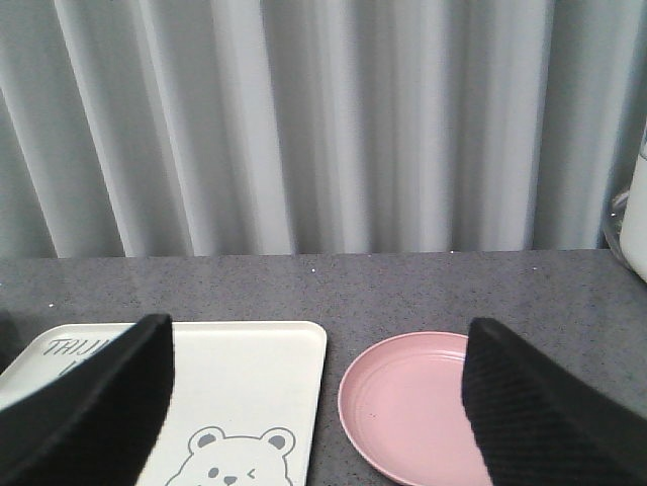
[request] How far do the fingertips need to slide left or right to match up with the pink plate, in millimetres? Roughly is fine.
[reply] About 80 millimeters right, I think.
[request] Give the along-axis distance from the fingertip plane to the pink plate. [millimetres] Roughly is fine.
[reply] 289 millimeters.
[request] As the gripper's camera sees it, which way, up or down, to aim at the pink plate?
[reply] Needs to go down.
